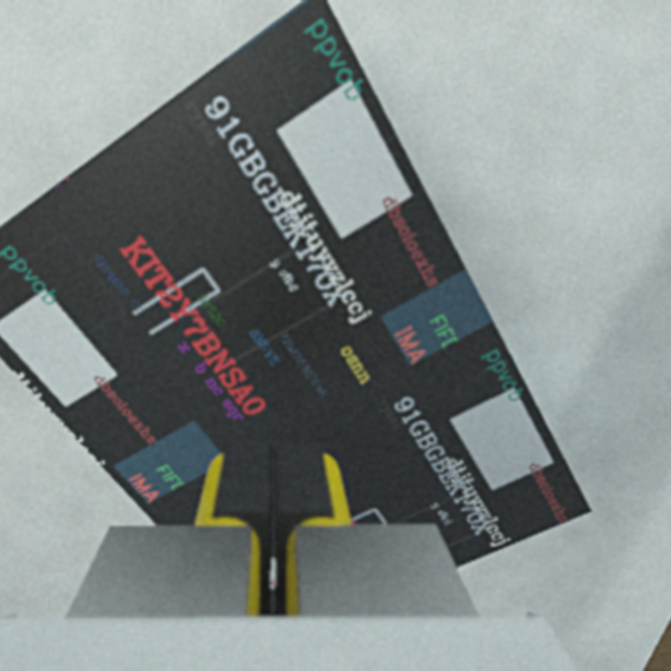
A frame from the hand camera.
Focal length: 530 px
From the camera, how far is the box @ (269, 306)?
13.5cm.
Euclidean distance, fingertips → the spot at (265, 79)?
9.0cm.
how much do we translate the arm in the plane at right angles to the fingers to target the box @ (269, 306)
0.1cm left and 3.3cm up.
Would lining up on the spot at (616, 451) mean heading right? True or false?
True.
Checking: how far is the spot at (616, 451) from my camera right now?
24.7cm.
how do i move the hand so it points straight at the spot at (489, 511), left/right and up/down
6.5cm right and 3.2cm down.
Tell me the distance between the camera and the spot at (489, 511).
16.0cm.
